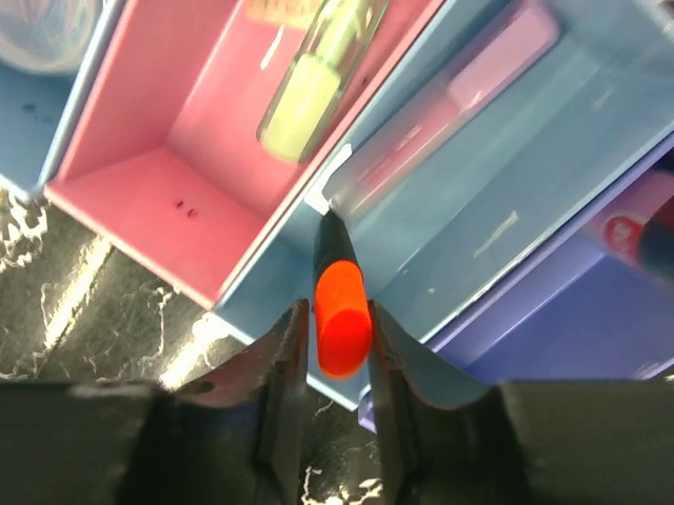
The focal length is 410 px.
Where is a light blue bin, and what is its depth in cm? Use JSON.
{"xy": [591, 107], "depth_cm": 15.9}
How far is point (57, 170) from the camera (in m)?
0.148
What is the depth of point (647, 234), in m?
0.127
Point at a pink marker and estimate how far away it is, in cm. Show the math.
Position in the image: (443, 105)
Edge pixels: (422, 89), (458, 128)
Apparent span = sqrt((458 - 422)^2 + (128 - 89)^2) = 53 px
Real span ≈ 2.2 cm
Distance = focal length * real span / apparent span = 410 * 2.2 / 53 = 17.0 cm
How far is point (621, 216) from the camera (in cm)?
13.8
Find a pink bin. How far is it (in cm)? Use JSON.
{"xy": [166, 173], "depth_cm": 19.6}
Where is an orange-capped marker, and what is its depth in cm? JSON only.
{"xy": [340, 299], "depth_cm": 12.4}
